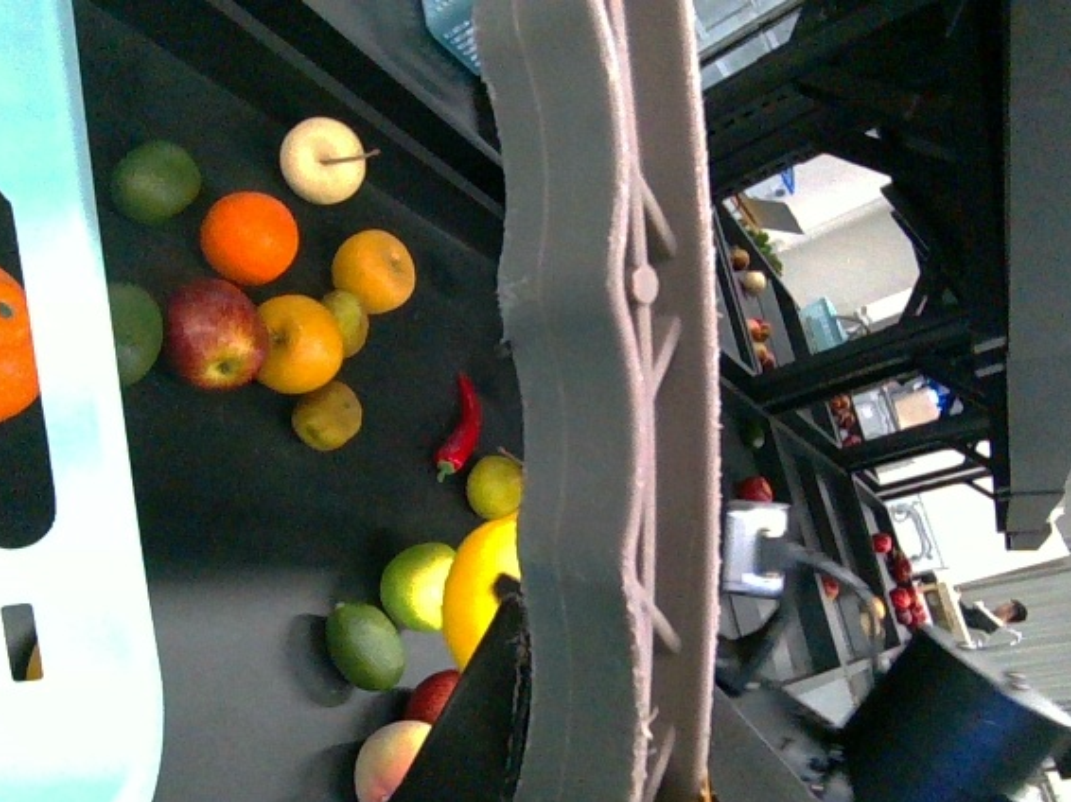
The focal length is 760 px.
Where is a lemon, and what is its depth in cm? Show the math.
Position in the image: (413, 577)
Opposite edges: (407, 626), (421, 542)
Size in the image = √((421 − 407)² + (626 − 542)²) = 85 px
Physical size ≈ 7.4 cm
Depth = focal length × physical size / size in the image = 760 × 7.4 / 85 = 66.2 cm
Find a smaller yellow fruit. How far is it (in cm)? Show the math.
Position in the image: (328, 415)
Opposite edges: (298, 433), (358, 403)
Size in the image = √((358 − 298)² + (433 − 403)²) = 67 px
Physical size ≈ 5.9 cm
Depth = focal length × physical size / size in the image = 760 × 5.9 / 67 = 66.9 cm
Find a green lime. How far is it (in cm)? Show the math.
Position in the image: (366, 651)
Opposite edges: (365, 604), (365, 687)
Size in the image = 687 − 604 = 83 px
Physical size ≈ 6.5 cm
Depth = focal length × physical size / size in the image = 760 × 6.5 / 83 = 59.5 cm
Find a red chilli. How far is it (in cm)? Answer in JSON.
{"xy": [455, 453], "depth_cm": 79.8}
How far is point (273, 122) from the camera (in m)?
0.75
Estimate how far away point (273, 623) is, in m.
0.58
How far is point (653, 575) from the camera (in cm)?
6.5
